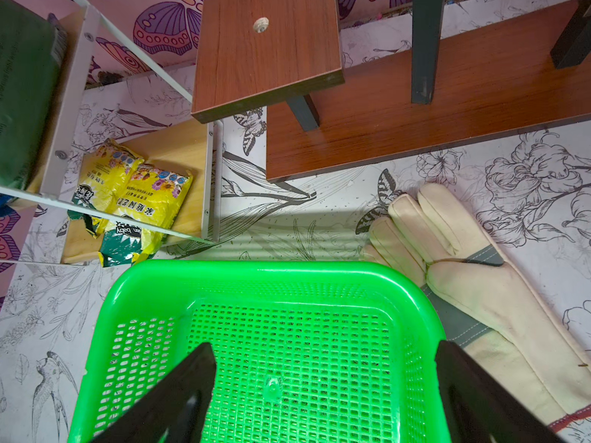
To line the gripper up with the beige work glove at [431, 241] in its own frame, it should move 11.8 cm right and 6.7 cm down.
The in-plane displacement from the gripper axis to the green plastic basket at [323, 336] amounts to 0.5 cm left and 17.4 cm down.
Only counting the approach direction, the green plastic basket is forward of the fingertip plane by 15.1 cm.
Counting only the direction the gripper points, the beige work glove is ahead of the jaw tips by 18.4 cm.
